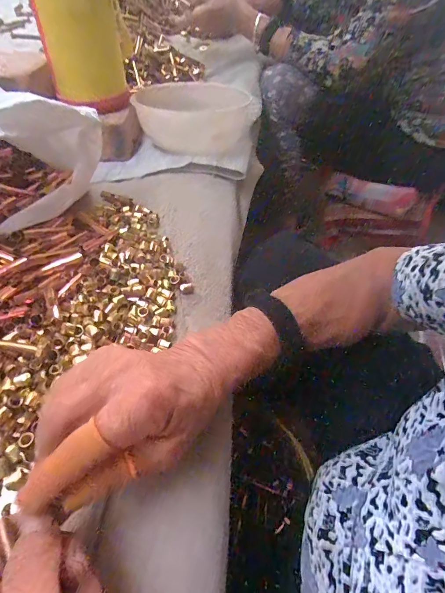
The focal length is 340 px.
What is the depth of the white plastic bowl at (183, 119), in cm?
47.5
